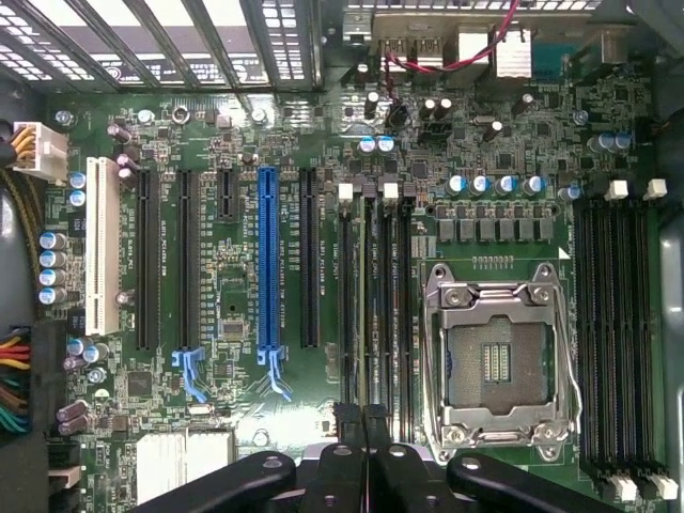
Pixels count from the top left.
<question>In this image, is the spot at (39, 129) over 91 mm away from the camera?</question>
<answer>Yes</answer>
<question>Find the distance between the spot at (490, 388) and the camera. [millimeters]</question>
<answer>215 mm</answer>
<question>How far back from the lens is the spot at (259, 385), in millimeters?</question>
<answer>214 mm</answer>
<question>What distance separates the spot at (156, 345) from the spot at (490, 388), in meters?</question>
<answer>0.171 m</answer>
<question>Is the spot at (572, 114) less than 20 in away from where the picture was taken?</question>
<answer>Yes</answer>
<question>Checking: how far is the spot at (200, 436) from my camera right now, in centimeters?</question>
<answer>20.7 cm</answer>
